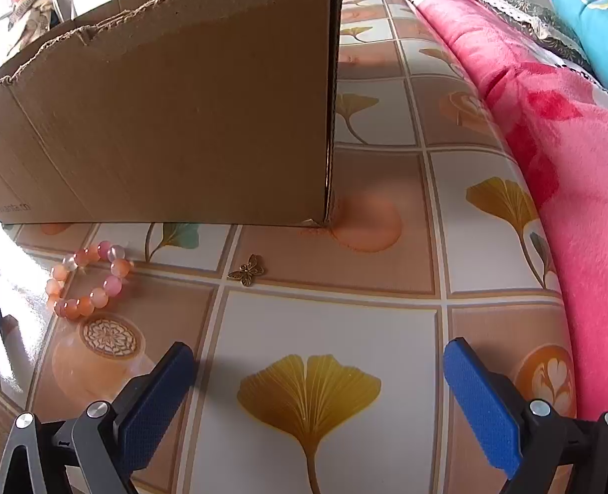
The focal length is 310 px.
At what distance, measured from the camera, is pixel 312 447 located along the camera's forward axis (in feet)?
0.307

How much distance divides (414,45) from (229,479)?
375 millimetres

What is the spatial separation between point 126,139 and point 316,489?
5.98 inches

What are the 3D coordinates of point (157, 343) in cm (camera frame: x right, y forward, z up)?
(-6.5, 11.9, -4.1)

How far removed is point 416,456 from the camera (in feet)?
0.281

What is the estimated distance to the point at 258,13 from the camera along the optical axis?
0.065 meters

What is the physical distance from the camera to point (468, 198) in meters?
0.144

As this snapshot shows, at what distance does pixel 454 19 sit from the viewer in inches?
12.29

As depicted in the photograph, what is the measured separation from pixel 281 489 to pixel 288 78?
138 mm

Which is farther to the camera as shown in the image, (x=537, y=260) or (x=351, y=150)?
(x=351, y=150)

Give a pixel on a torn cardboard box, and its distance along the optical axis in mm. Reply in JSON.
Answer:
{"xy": [171, 121], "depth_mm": 98}

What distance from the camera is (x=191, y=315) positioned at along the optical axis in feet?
0.414

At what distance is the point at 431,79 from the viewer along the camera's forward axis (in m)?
0.214

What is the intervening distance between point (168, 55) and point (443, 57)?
0.907ft

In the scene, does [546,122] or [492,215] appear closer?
[492,215]

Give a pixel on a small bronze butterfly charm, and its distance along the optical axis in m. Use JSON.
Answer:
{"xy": [247, 271], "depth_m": 0.136}

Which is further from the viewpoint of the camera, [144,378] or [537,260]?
[537,260]

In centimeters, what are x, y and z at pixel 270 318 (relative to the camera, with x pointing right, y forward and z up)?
(-1.4, 12.4, -2.9)

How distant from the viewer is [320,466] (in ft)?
0.293
